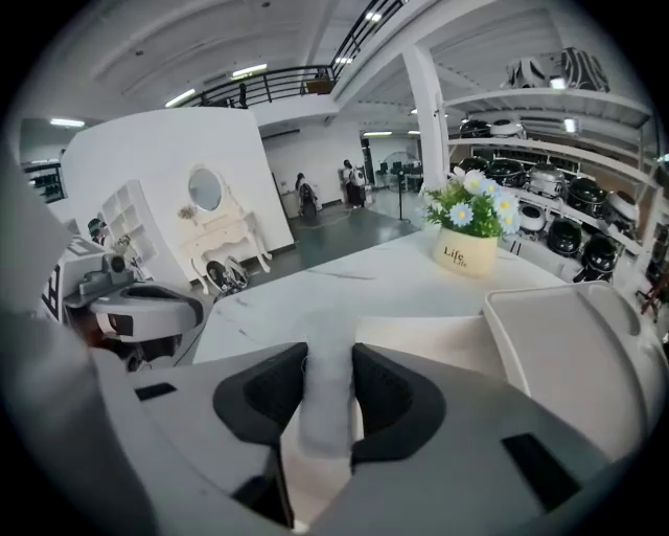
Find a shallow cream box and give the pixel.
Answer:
[419,347]

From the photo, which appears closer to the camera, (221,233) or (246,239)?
(221,233)

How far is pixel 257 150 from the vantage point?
64.31 inches

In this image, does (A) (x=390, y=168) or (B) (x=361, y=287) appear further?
(A) (x=390, y=168)

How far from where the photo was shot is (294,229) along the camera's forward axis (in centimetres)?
332.2

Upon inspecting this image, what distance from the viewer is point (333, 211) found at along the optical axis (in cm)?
386.6

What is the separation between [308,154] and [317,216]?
187.5 centimetres

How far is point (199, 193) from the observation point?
5.089 ft

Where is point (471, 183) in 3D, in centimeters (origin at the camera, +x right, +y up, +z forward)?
(21.1, 12.8, 18.2)

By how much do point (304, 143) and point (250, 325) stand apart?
16.193ft

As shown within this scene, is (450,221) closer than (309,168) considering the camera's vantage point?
Yes

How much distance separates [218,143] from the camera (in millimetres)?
1392

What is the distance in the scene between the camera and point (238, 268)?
177.0 centimetres

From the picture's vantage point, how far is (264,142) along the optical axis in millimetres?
3388

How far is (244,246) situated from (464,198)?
246.5cm

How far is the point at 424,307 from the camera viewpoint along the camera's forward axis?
21.7cm

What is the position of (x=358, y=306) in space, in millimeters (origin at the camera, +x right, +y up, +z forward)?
(37, -65, 253)

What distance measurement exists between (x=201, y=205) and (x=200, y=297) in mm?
1281
